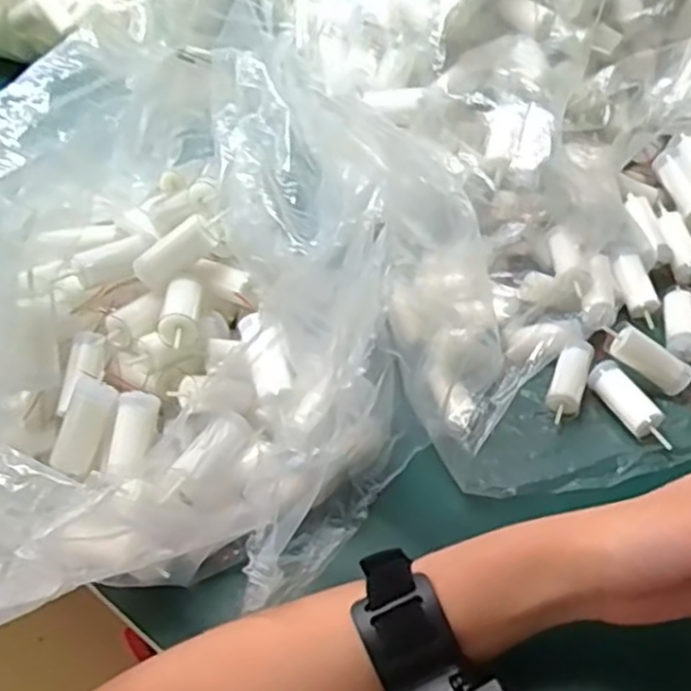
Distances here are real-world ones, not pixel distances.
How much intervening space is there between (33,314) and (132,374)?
0.059m

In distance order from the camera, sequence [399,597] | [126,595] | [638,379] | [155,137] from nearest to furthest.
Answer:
[399,597] → [126,595] → [638,379] → [155,137]

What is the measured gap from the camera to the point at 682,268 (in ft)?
1.614

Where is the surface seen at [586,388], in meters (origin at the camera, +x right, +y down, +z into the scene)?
(0.149, 0.027, 0.438)

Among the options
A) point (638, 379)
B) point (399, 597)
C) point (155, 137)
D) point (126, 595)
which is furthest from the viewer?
point (155, 137)

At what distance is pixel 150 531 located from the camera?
35.2 cm

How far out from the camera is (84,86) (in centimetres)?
43.5

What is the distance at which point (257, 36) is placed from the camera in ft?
1.601

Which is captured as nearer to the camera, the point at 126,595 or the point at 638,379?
the point at 126,595

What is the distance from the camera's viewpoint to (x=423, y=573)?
304mm

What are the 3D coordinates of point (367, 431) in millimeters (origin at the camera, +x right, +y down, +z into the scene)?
(14, 51, 421)

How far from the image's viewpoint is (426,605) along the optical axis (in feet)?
0.964

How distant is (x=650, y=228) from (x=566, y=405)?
0.513ft

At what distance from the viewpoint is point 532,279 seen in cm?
46.7

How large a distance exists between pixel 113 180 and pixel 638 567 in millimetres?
403

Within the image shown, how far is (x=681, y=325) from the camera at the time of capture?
0.452m

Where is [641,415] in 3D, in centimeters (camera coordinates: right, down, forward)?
(17.2, 4.1, 40.9)

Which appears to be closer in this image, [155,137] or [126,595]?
[126,595]

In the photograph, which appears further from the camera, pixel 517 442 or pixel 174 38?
pixel 174 38

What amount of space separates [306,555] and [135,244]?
0.217m

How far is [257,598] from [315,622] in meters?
0.029

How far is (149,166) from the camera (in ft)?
1.749

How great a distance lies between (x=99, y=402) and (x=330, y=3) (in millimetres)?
318
